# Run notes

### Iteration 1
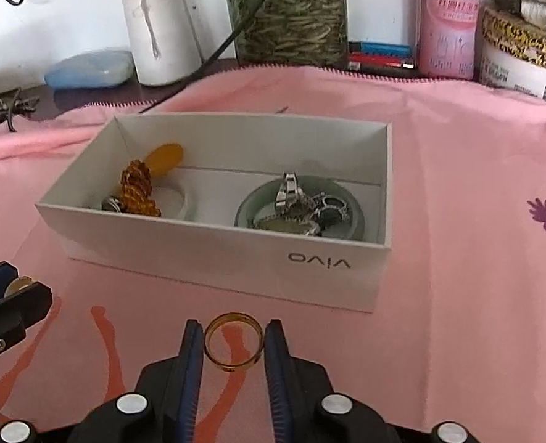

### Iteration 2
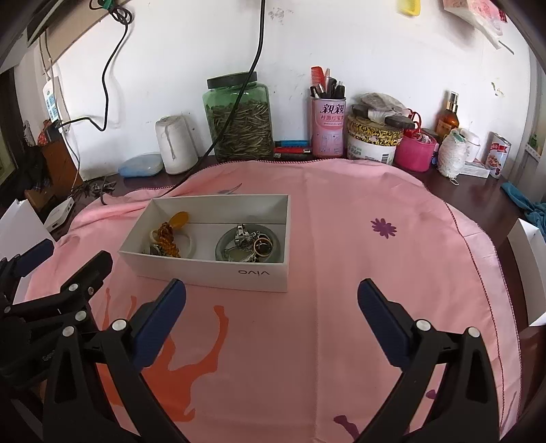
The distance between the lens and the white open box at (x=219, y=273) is 18.1 centimeters.
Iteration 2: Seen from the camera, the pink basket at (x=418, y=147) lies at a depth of 30.4 centimeters.
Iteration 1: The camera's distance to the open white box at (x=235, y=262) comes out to 17.0 centimeters.
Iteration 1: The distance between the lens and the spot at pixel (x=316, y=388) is 8.5 centimeters.
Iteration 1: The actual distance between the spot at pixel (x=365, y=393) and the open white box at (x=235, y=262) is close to 8.2 centimeters.
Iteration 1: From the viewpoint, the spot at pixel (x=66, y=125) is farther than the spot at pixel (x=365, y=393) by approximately 17.9 centimeters.
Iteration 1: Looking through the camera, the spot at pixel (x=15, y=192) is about 27.5 centimeters away.
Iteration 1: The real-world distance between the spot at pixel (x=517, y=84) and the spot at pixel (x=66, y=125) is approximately 43.5 centimeters.
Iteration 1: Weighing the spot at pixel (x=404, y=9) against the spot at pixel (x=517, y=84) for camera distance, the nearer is the spot at pixel (x=517, y=84).
